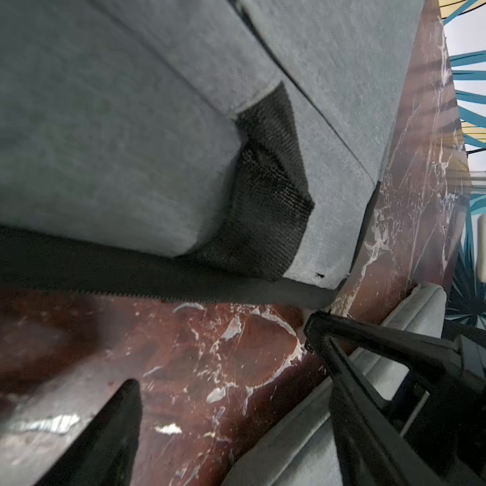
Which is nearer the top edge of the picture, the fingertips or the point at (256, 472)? the fingertips
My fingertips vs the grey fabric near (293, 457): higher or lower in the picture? higher
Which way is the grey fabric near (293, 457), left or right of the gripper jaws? right
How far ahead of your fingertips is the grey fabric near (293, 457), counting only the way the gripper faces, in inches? 1.0
